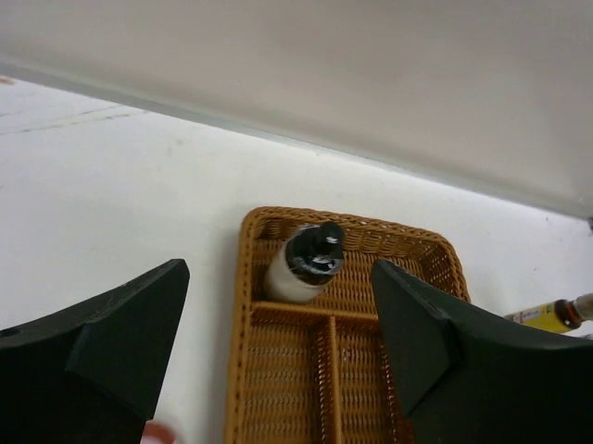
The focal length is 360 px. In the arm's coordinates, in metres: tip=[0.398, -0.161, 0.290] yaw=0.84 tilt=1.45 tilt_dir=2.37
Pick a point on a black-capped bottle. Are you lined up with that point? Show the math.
Black-capped bottle: pixel (309, 258)
Where the gripper would land, going straight down: (204, 378)
Offset right in the picture ≈ 0.076 m
Offset up in the picture ≈ 0.092 m
Picture right, in the arm's axes = (cos(yaw), sin(yaw)) = (cos(0.84), sin(0.84)) = (0.667, 0.745)
Picture up, in the arm's axes = (-sin(yaw), cos(yaw)) = (-0.745, 0.667)
Move = offset right × picture right + offset up × picture up = 0.076 × (0.667, 0.745) + 0.092 × (-0.745, 0.667) = (-0.018, 0.118) m
Goal = tip + move = (0.398, -0.161) + (-0.018, 0.118) = (0.380, -0.043) m
Distance to move = √((-0.018)² + 0.118²) = 0.119 m
Lined up (within 0.02 m)? 0.119 ≥ 0.02, so no
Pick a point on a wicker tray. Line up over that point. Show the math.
Wicker tray: pixel (309, 374)
Where the gripper would land, going straight down: (204, 378)
Offset right in the picture ≈ 0.114 m
Offset up in the picture ≈ 0.008 m
Picture right, in the arm's axes = (cos(yaw), sin(yaw)) = (cos(0.84), sin(0.84)) = (0.667, 0.745)
Picture up, in the arm's axes = (-sin(yaw), cos(yaw)) = (-0.745, 0.667)
Move = offset right × picture right + offset up × picture up = 0.114 × (0.667, 0.745) + 0.008 × (-0.745, 0.667) = (0.070, 0.090) m
Goal = tip + move = (0.398, -0.161) + (0.070, 0.090) = (0.468, -0.071) m
Distance to move = √(0.070² + 0.090²) = 0.114 m
Lined up to begin with (within 0.02 m)? 0.114 ≥ 0.02, so no
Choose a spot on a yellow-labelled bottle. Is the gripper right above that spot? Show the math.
Yellow-labelled bottle: pixel (561, 316)
Where the gripper would land, going straight down: (204, 378)
Offset right in the picture ≈ 0.400 m
Offset up in the picture ≈ 0.069 m
Picture right, in the arm's axes = (cos(yaw), sin(yaw)) = (cos(0.84), sin(0.84)) = (0.667, 0.745)
Picture up, in the arm's axes = (-sin(yaw), cos(yaw)) = (-0.745, 0.667)
Move = offset right × picture right + offset up × picture up = 0.400 × (0.667, 0.745) + 0.069 × (-0.745, 0.667) = (0.215, 0.344) m
Goal = tip + move = (0.398, -0.161) + (0.215, 0.344) = (0.613, 0.183) m
Distance to move = √(0.215² + 0.344²) = 0.406 m
Lined up (within 0.02 m)? 0.406 ≥ 0.02, so no
